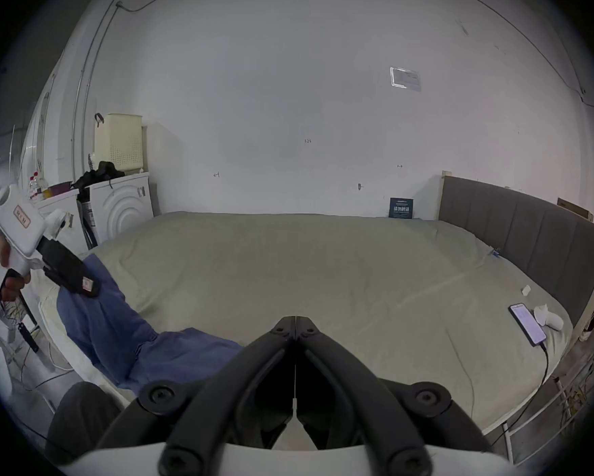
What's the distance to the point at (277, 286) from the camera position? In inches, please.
The point at (277, 286) sits about 19.5 inches away.
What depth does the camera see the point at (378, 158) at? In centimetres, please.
About 110.6 centimetres from the camera.
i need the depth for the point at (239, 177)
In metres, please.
Roughly 1.245 metres.
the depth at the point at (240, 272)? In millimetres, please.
Roughly 550 millimetres from the viewpoint.
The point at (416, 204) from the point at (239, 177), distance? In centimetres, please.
125.0 centimetres or so.
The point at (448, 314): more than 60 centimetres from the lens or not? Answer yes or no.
No.
